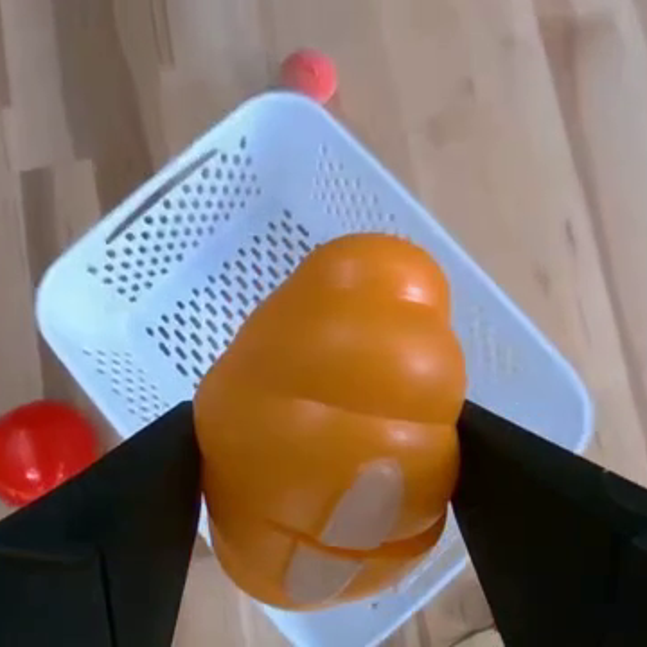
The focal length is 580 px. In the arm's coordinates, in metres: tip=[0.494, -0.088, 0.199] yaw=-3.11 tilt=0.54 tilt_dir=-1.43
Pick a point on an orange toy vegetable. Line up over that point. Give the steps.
Orange toy vegetable: pixel (333, 425)
Spot straight below the gripper: (332, 423)
Gap right in the image ≈ -0.001 m
Gap up in the image ≈ 0.000 m
Image right, in the arm's axes = (cos(yaw), sin(yaw)) = (cos(-3.11), sin(-3.11)) = (-1.000, -0.032)
Image up, in the arm's axes = (-sin(yaw), cos(yaw)) = (0.032, -1.000)
Move = gap right × image right + gap up × image up = -0.001 × (-1.000, -0.032) + 0.000 × (0.032, -1.000) = (0.001, 0.000) m
Target = tip + move = (0.494, -0.088) + (0.001, 0.000) = (0.495, -0.088) m
Distance to move = √(0.001² + 0.000²) = 0.001 m
Lined up before the move (within 0.02 m)? 0.001 < 0.02, so yes
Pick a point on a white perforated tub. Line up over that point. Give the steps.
White perforated tub: pixel (227, 288)
Spot straight below the gripper: (332, 423)
Gap right in the image ≈ -0.050 m
Gap up in the image ≈ 0.075 m
Image right, in the arm's axes = (cos(yaw), sin(yaw)) = (cos(-3.11), sin(-3.11)) = (-1.000, -0.032)
Image up, in the arm's axes = (-sin(yaw), cos(yaw)) = (0.032, -1.000)
Move = gap right × image right + gap up × image up = -0.050 × (-1.000, -0.032) + 0.075 × (0.032, -1.000) = (0.052, -0.073) m
Target = tip + move = (0.494, -0.088) + (0.052, -0.073) = (0.546, -0.161) m
Distance to move = √(0.052² + (-0.073)²) = 0.090 m
Lined up before the move (within 0.02 m)? 0.090 ≥ 0.02, so no
